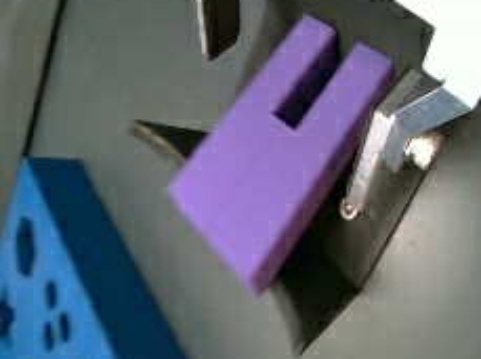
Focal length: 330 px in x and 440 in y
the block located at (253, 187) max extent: 10 cm
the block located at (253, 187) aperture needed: 5 cm
